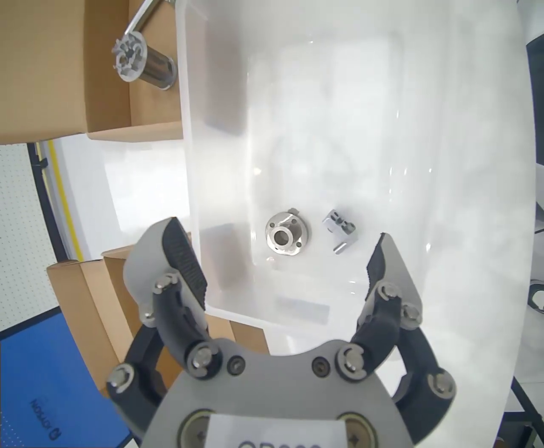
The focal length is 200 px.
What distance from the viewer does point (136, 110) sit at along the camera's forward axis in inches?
11.49

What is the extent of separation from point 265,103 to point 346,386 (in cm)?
26.0

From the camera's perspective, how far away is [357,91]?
200mm

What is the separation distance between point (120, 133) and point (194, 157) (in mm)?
126

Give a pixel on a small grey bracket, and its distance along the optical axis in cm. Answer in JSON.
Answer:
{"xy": [340, 229], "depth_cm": 22.9}

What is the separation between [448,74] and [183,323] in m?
0.280

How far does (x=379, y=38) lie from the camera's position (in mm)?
182

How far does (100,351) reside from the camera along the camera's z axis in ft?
1.419

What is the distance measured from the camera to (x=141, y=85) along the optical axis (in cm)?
28.1

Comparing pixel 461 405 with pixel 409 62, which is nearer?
pixel 409 62

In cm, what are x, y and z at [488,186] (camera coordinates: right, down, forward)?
(20.9, -3.7, 17.5)

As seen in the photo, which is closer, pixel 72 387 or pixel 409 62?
pixel 409 62

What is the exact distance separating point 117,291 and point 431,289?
446 millimetres

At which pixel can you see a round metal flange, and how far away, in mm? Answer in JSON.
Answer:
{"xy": [284, 234], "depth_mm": 257}

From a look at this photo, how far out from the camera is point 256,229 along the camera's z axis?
0.276 metres

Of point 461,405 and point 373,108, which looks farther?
point 461,405

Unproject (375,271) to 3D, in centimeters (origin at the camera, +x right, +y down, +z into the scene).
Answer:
(5.5, 2.3, 10.1)

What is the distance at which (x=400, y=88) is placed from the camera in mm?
186

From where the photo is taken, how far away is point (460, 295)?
0.671 feet

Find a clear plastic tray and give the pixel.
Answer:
[211,169]
